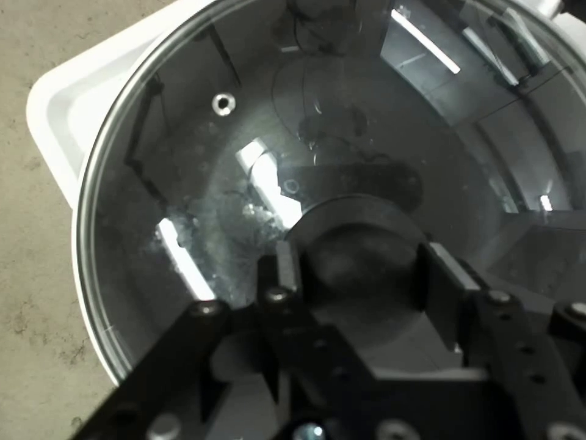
camera proximity the dark round knob at pixel (359, 250) vs point (501, 368):
Point (501, 368)
depth to point (553, 376):
9 centimeters
measured depth of point (50, 200):
116 centimeters
